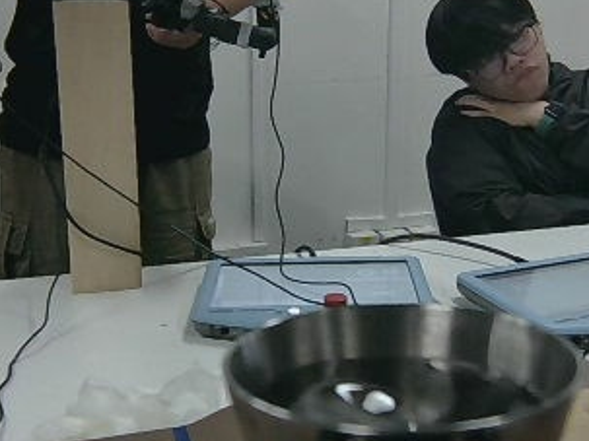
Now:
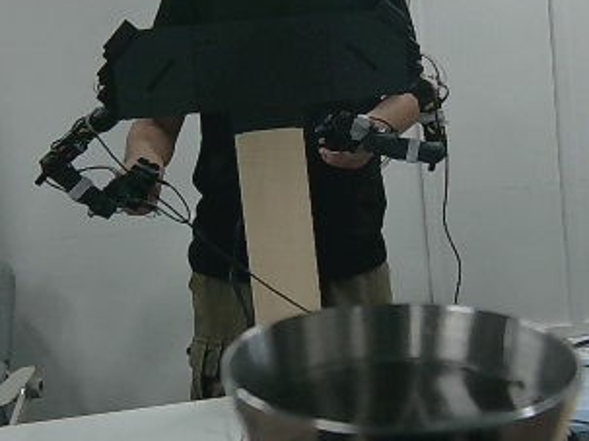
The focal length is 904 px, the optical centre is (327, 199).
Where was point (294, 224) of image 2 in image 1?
[112, 102]
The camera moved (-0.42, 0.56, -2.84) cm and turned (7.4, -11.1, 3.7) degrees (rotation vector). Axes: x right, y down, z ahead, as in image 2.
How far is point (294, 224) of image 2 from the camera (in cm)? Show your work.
Same point in image 1: (112, 102)
Lens distortion: small
With the camera's turn undone = (112, 102) rotated by (-7.4, 11.1, -3.7) degrees = (290, 228)
Parallax in x = 290 − 294 = -4 px, too small to triangulate
Depth by eye ≈ 126.0 cm
